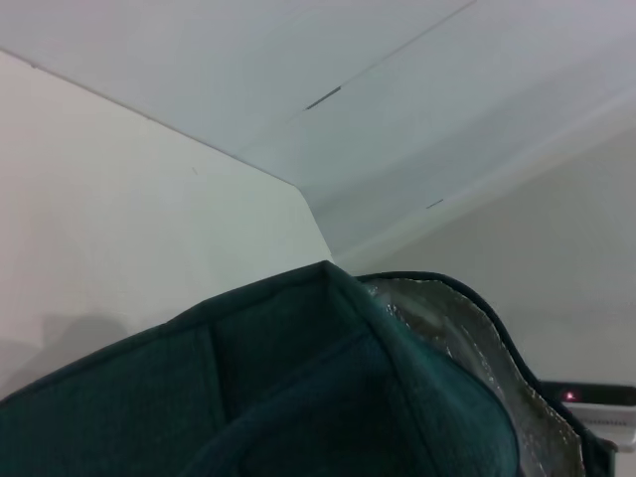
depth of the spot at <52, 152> 39.5 centimetres.
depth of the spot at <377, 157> 88.7 centimetres.
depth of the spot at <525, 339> 155.3 centimetres.
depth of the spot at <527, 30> 68.8 centimetres.
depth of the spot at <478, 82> 77.7 centimetres.
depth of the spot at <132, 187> 46.6 centimetres.
